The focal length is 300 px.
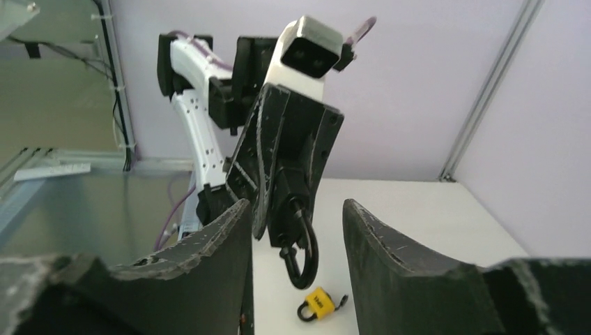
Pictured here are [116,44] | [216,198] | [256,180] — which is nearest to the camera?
[256,180]

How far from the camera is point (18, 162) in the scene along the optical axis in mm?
764

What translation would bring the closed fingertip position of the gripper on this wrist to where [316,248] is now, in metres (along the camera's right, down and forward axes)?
(0.012, 0.030, 0.030)

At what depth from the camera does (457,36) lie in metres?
0.796

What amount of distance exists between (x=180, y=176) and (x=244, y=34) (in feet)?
1.326

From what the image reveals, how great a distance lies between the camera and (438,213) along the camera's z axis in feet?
2.760

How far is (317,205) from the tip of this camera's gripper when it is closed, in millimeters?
656

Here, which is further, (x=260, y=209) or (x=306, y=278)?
(x=260, y=209)

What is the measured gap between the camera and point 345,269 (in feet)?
0.359

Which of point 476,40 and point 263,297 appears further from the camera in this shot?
point 476,40

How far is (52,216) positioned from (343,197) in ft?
2.247

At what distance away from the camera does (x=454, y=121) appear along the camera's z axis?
954mm

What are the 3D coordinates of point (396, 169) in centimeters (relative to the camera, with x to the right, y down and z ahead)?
(34.0, 0.7, 103.2)

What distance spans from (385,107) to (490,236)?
452 millimetres

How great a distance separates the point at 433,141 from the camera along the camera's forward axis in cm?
98.7

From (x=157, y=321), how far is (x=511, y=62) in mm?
1045

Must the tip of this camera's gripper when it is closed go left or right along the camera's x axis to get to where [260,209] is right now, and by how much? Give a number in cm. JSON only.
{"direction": "left", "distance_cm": 2.7}

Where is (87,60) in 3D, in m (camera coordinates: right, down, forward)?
(-0.469, -0.239, 0.661)

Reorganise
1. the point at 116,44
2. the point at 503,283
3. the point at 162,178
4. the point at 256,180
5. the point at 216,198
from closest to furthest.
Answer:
the point at 503,283 < the point at 256,180 < the point at 216,198 < the point at 116,44 < the point at 162,178

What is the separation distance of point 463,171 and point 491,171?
0.373ft

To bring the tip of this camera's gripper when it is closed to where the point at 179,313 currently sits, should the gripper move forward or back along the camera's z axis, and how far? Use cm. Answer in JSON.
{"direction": "back", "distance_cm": 9.2}

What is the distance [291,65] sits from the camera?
10.33 inches

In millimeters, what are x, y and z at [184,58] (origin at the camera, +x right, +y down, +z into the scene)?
(-185, -178, 485)

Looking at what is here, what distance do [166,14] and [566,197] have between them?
0.996 metres

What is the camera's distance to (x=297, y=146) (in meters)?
0.266

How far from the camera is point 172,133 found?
824mm
